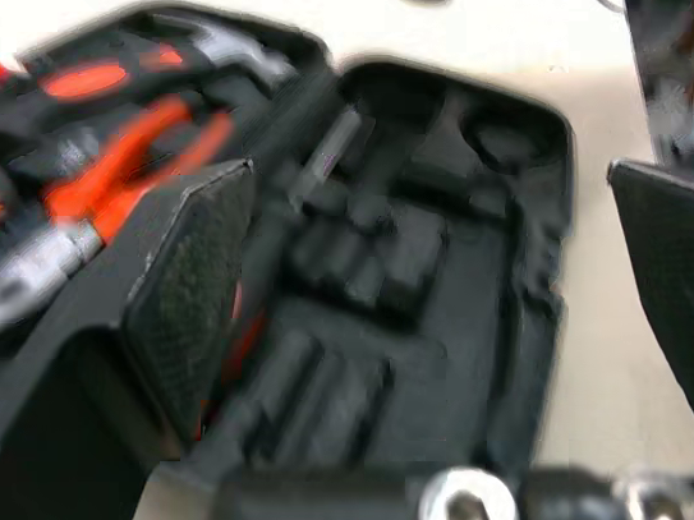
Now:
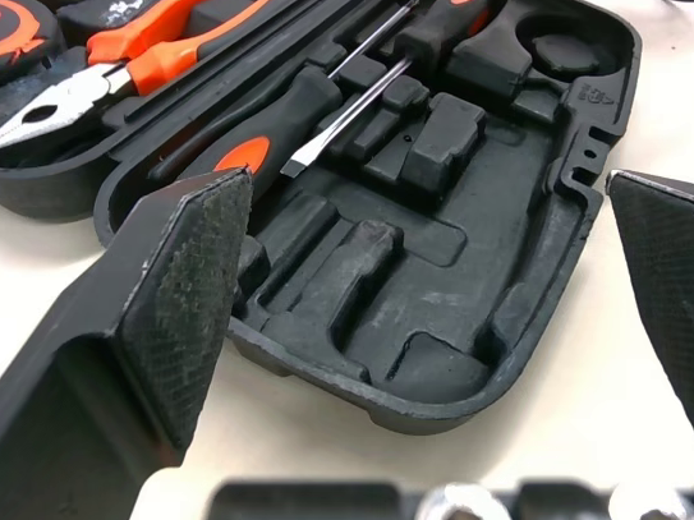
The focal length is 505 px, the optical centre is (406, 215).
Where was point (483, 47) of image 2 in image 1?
[433, 151]
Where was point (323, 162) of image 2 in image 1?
[300, 296]
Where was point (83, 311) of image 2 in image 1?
on the gripper
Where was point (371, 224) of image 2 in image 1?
[355, 354]
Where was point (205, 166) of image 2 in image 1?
hidden
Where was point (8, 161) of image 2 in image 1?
out of view
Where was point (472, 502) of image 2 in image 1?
on the gripper
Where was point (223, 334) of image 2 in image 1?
on the gripper
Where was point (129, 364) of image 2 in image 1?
on the gripper
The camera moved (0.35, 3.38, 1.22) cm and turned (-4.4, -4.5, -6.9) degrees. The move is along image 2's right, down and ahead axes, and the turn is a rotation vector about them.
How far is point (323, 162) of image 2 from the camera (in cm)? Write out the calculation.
Match in image 1: (300, 296)
Lens distortion: small
Corrected for the turn = (300, 296) rotated by (4.4, 4.5, 6.9) degrees = (335, 245)
Disparity in y = 245 - 162 = 83 px
Pixels from centre = 245 - 215 = 30 px
Depth = (focal length × move down - pixels from centre × move ahead) / disparity = (505 × 3.38 - 30 × 1.22) / 83 = (1706.9 - 36.6) / 83 = 1670.3 / 83 = 20.1 cm
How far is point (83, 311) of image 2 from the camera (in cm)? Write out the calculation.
Match in image 1: it moves with the camera, so can't triangulate
Depth by eye ≈ 5.6 cm
